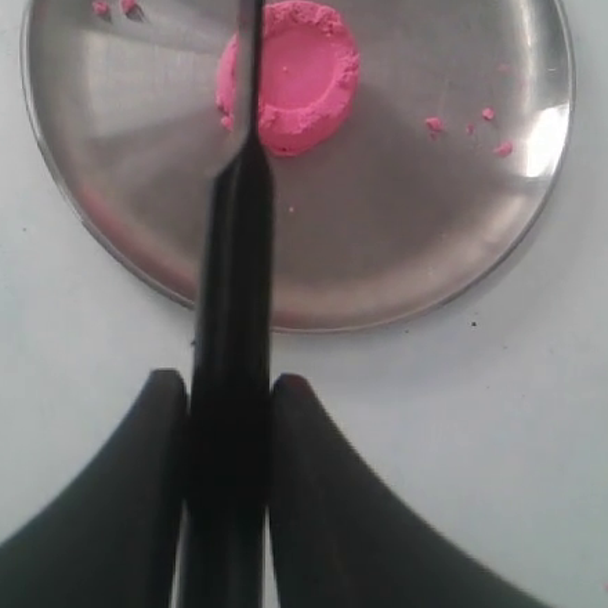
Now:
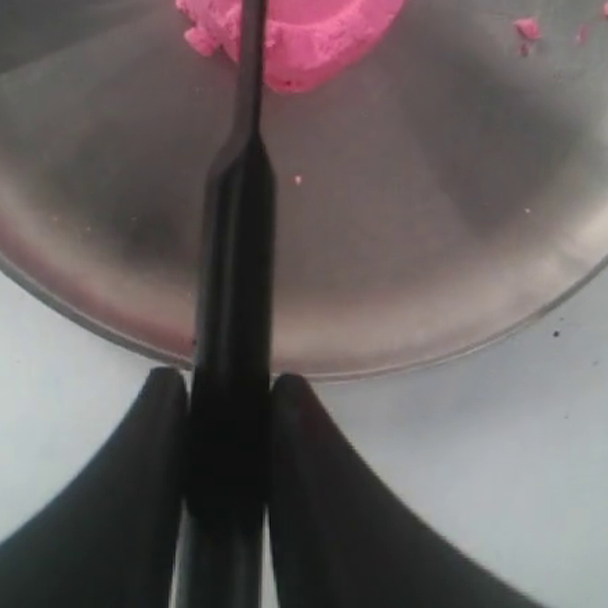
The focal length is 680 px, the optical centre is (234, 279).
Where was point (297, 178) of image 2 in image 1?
[291, 209]
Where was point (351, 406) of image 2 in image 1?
[327, 365]
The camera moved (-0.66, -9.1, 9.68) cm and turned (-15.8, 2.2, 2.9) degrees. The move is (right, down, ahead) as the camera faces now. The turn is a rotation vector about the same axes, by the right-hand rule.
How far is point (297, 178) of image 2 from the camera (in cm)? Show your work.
In image 1: (291, 209)
Lens distortion: small
Without the rotation = (291, 209) rotated by (15.8, -2.2, -2.9) degrees = (259, 7)
Parallax in y = 7 − 178 = -171 px
Pixels from centre = 7 − 279 = -272 px
Depth = (focal length × move down − pixels from centre × move ahead) / parallax = (680 × (-9.1) − (-272) × 9.68) / (-171) = (-6188 − (-2632.96)) / (-171) = -3555.04 / (-171) = 20.8 cm
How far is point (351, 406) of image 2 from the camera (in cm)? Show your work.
In image 1: (327, 365)
Lens distortion: small
Without the rotation = (327, 365) rotated by (15.8, -2.2, -2.9) degrees = (300, 172)
Parallax in y = 172 − 406 = -234 px
Pixels from centre = 172 − 279 = -107 px
Depth = (focal length × move down − pixels from centre × move ahead) / parallax = (680 × (-9.1) − (-107) × 9.68) / (-234) = (-6188 − (-1035.76)) / (-234) = -5152.24 / (-234) = 22.0 cm
